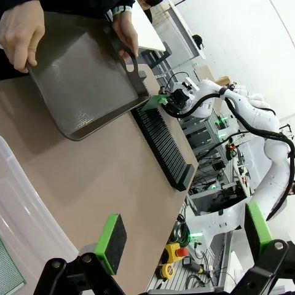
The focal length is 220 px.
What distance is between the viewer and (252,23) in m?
3.249

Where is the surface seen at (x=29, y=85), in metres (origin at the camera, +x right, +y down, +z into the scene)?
(-0.265, -0.137, 0.437)

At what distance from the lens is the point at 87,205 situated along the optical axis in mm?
469

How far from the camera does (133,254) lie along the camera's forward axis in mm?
523

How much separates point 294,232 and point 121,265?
3.536 meters

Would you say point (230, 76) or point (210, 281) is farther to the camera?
point (230, 76)

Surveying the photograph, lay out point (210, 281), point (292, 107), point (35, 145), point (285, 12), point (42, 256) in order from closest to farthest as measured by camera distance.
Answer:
1. point (42, 256)
2. point (35, 145)
3. point (210, 281)
4. point (285, 12)
5. point (292, 107)

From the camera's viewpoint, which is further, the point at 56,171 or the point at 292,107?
the point at 292,107

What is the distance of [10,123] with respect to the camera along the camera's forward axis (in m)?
0.373

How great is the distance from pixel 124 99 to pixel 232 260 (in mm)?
1186

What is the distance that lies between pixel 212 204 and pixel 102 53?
339.0 centimetres

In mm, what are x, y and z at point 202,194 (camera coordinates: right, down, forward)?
(770, 663, 3026)

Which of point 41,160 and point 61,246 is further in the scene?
point 41,160

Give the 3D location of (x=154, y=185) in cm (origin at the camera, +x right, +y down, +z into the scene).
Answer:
(2.3, 12.7, 72.9)

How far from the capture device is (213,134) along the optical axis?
2.502 meters

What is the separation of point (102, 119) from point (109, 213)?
225mm

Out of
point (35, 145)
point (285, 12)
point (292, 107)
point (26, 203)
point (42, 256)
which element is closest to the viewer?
point (26, 203)

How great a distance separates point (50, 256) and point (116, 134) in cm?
41.6

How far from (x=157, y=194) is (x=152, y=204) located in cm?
5.2

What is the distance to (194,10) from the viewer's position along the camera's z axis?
11.520 feet

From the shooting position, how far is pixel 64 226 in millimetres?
398

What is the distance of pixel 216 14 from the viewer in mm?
3421

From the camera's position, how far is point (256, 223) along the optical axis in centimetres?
10.3
